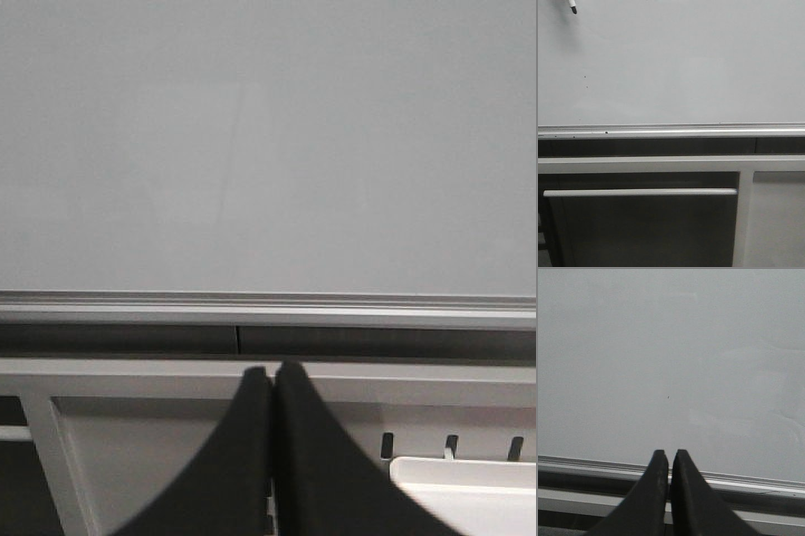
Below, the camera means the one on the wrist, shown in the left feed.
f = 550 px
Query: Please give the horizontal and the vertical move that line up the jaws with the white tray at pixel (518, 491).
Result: Right: 156 millimetres / down: 194 millimetres.
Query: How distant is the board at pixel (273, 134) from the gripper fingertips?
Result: ~170 millimetres.
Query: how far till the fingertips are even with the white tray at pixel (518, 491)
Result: ~177 millimetres.
